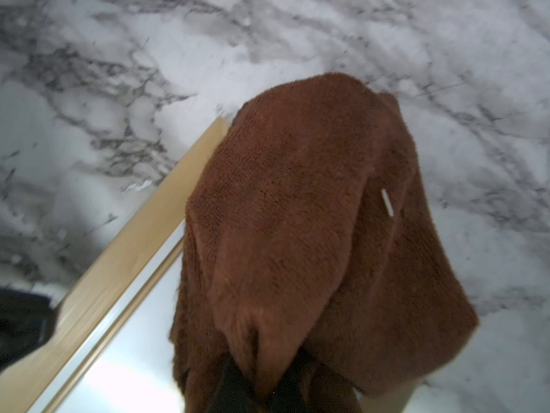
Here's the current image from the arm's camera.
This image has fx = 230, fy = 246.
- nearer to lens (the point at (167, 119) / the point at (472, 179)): point at (167, 119)
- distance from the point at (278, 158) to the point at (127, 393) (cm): 12.3
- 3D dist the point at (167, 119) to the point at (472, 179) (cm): 18.2
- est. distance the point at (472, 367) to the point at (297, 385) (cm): 12.9
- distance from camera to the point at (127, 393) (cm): 10.6
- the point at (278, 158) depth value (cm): 9.0
